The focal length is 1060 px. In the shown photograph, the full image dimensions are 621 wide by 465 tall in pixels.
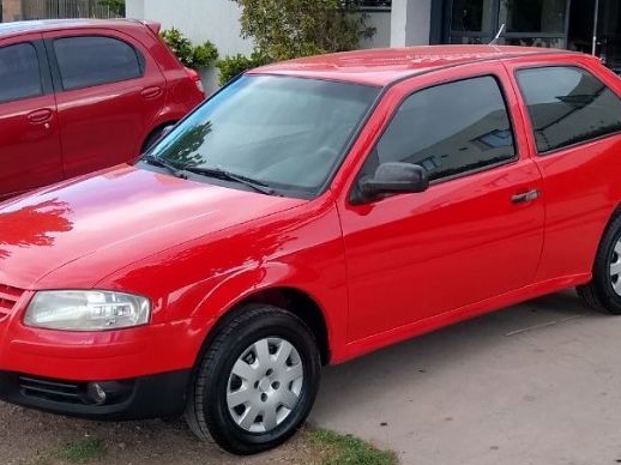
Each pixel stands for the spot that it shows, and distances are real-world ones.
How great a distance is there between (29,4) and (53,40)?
743 inches

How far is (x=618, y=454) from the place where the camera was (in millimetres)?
4369

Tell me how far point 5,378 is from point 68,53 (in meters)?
5.30

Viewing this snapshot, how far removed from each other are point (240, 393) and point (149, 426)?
634mm

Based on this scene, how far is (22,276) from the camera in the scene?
13.7 ft

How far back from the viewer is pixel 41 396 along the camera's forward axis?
4.16m

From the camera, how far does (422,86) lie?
5147 millimetres

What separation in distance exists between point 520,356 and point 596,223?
0.90 m

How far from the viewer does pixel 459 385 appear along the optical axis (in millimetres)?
5154

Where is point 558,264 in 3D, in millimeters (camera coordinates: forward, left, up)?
(5679, -1328, -170)

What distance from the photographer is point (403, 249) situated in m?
4.84

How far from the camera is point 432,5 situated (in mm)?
14754

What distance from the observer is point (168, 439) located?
461 centimetres

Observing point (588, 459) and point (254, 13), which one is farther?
point (254, 13)

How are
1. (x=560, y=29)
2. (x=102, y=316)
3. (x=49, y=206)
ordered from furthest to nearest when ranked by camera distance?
1. (x=560, y=29)
2. (x=49, y=206)
3. (x=102, y=316)

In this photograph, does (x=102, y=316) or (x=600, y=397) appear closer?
(x=102, y=316)

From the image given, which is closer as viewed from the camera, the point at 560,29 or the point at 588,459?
the point at 588,459

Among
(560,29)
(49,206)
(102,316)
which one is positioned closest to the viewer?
(102,316)

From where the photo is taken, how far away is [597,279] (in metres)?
6.00

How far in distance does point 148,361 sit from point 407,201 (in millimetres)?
1484

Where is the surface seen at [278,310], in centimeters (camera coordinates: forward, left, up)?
(440, 13, -33)

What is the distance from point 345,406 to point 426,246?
837mm

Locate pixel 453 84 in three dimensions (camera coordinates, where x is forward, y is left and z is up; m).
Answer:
(5.30, -0.72, 0.74)
